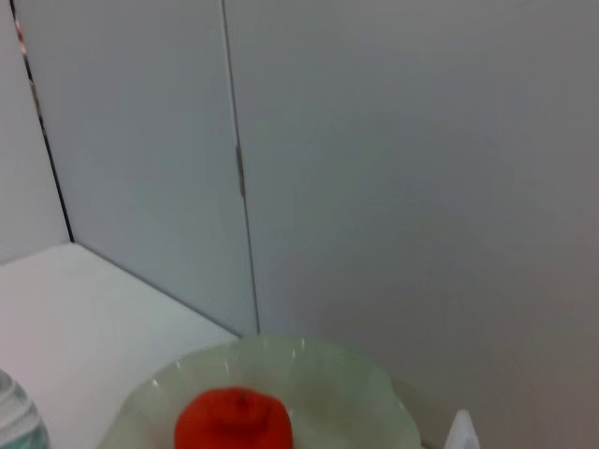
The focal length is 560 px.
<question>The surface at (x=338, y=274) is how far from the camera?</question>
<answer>Around 44.5 cm.</answer>
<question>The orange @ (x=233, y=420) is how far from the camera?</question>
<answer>Around 39.1 cm.</answer>
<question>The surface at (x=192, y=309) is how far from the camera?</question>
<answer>Around 64.0 cm.</answer>
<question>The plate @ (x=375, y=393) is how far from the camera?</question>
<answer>Around 42.8 cm.</answer>
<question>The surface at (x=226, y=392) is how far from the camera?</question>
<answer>Around 40.7 cm.</answer>
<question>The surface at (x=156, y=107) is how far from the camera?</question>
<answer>Around 54.2 cm.</answer>
